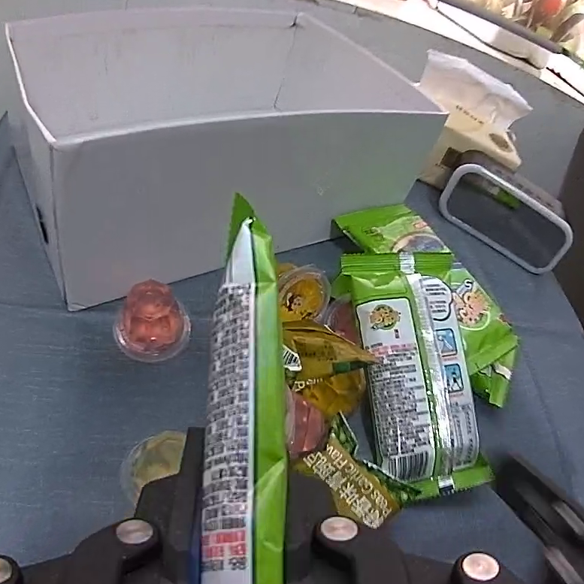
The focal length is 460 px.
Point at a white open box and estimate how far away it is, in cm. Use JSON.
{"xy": [213, 155], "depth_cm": 23.1}
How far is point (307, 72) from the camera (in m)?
0.411
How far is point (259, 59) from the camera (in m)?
0.409
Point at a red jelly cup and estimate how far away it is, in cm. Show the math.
Pixel: (153, 321)
Endpoints: (138, 360), (170, 288)
Span in pixels = √((170 - 138)² + (360 - 288)²) = 79 px
True span ≈ 4.7 cm
Depth = focal length · true span / span in pixels = 460 · 4.7 / 79 = 27.4 cm
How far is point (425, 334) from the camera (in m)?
0.255
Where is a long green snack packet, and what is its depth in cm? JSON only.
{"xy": [243, 403], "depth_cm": 9.0}
